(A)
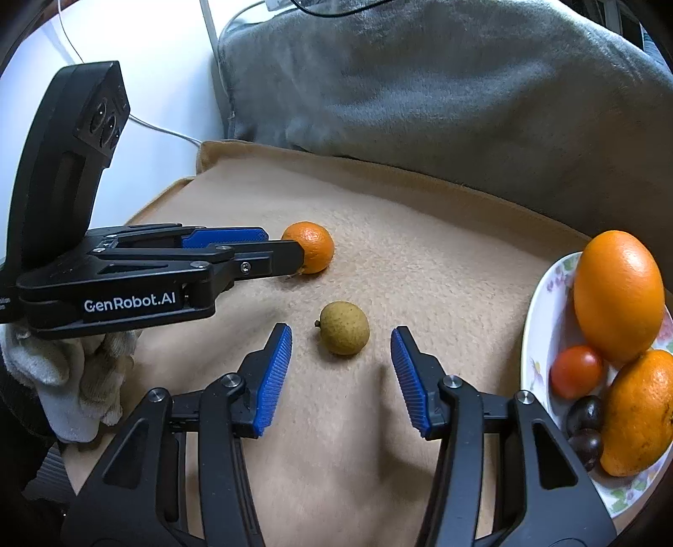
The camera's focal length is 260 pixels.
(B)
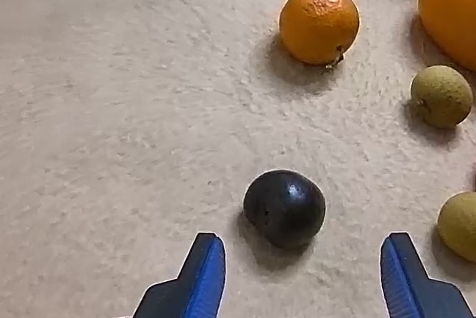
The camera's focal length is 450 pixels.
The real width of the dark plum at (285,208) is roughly 0.028 m.
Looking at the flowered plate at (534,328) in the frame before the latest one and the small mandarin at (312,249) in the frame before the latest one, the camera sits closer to the flowered plate.
